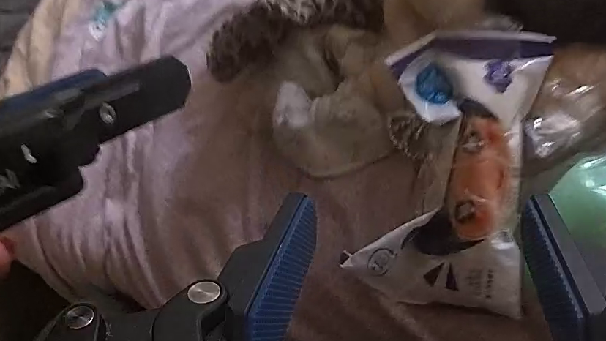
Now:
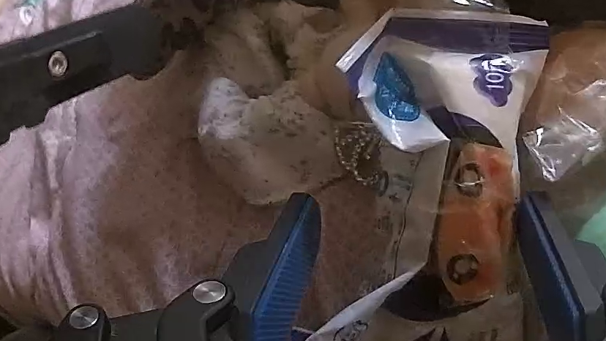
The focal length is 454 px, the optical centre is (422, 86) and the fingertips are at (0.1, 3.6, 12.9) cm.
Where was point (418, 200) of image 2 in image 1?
[441, 160]
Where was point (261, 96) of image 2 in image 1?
[324, 96]
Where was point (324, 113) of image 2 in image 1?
[375, 108]
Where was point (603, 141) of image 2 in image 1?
[583, 131]
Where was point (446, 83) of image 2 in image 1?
[464, 79]
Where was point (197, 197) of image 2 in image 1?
[264, 173]
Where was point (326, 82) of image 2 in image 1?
[378, 83]
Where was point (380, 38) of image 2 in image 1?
[422, 51]
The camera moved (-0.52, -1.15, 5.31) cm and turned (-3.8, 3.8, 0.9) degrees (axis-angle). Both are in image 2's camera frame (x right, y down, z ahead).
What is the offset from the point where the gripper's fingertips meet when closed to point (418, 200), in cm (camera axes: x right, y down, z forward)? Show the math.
Match in image 1: (441, 160)
Lens distortion: small
With the camera's turn undone = (441, 160) rotated by (3.8, -3.8, -0.9) degrees = (412, 129)
Disparity in y = 129 - 200 = -71 px
Pixels from centre = 129 - 86 = 43 px
Depth = (focal length * move down - pixels from centre * move ahead) / disparity = (454 * (-1.15) - 43 * 5.31) / (-71) = (-522.1 - 228.33) / (-71) = -750.43 / (-71) = 10.6 cm
Right of the camera = (x - centre x) * depth / focal length = (418 - 422) * 10.6 / 454 = -0.1 cm
Down from the camera = (y - centre y) * depth / focal length = (200 - 86) * 10.6 / 454 = 2.7 cm
Offset = (right, down, depth) - fingertips = (-0.1, 2.7, 10.6) - (0.1, 3.6, 12.9) = (-0.2, -0.9, -2.3) cm
Would closing now pinch that exact spot? maybe
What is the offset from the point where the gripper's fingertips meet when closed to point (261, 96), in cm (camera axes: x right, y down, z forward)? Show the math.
Match in image 1: (324, 96)
Lens distortion: too large to triangulate
Depth by eye ~ 14.9 cm
Right of the camera ~ -5.5 cm
Down from the camera ~ 0.4 cm
Offset = (right, down, depth) - fingertips = (-5.5, 0.4, 14.9) - (0.1, 3.6, 12.9) = (-5.6, -3.2, 2.0) cm
Would closing now pinch that exact spot? no
